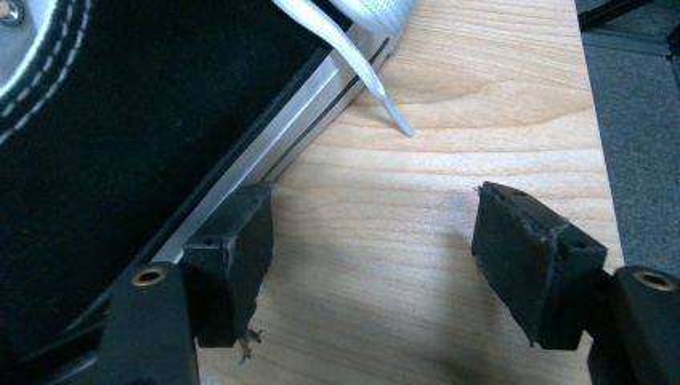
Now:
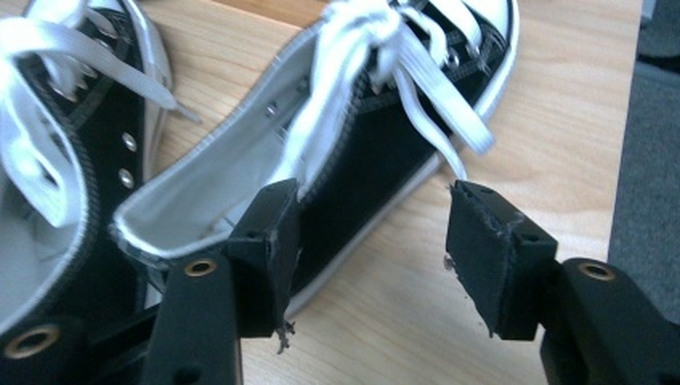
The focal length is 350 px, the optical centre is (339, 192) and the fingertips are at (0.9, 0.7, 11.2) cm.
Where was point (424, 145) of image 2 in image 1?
[303, 37]
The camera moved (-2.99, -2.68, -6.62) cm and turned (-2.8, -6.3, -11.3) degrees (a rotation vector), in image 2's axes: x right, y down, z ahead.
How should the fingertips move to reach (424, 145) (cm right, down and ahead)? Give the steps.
In image 1: (303, 37)
Lens distortion: small
With the camera's turn undone = (303, 37) rotated by (2.8, 6.3, 11.3) degrees = (374, 16)
Shift in y = 16 − 145 = -129 px
Pixels from centre = 16 − 192 = -176 px
Depth = (focal length × move down − pixels from centre × move ahead) ÷ shift = (350 × (-2.68) − (-176) × (-6.62)) ÷ (-129) = (-938 − 1165.12) ÷ (-129) = -2103.12 ÷ (-129) = 16.3 cm
Right of the camera = (x − centre x) × depth ÷ focal length = (424 − 339) × 16.3 ÷ 350 = 4.0 cm
Down from the camera = (y − centre y) × depth ÷ focal length = (145 − 192) × 16.3 ÷ 350 = -2.2 cm
Offset = (right, down, depth) − fingertips = (4.0, -2.2, 16.3) − (0.9, 0.7, 11.2) = (3.1, -2.9, 5.1) cm
Would closing now pinch that exact spot? no
